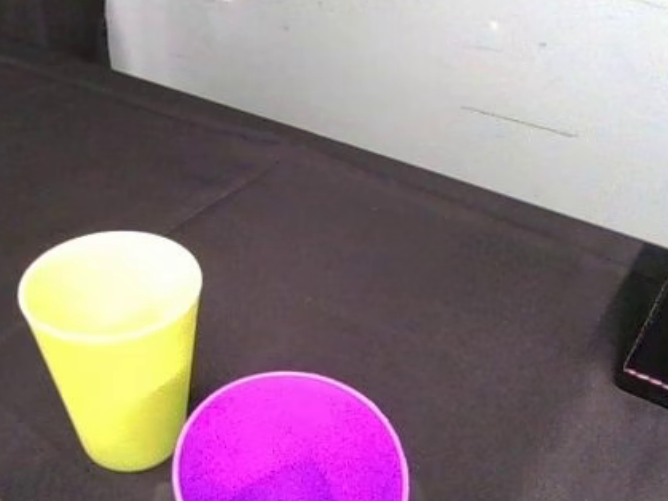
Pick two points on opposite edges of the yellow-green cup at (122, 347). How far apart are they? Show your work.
Real size ≈ 5.7 cm
Edges: (54, 379), (196, 314)
Size in pixels = √((196 − 54)² + (379 − 314)²) = 156 px
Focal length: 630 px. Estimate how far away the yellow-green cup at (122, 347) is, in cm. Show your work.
Depth = focal length × real size / size in pixels = 630 × 5.7 / 156 = 23.0 cm
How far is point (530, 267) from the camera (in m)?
0.376
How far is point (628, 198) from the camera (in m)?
0.629
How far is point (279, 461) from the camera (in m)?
0.192
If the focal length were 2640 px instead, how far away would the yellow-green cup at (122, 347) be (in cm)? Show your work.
Depth = focal length × real size / size in pixels = 2640 × 5.7 / 156 = 96.5 cm
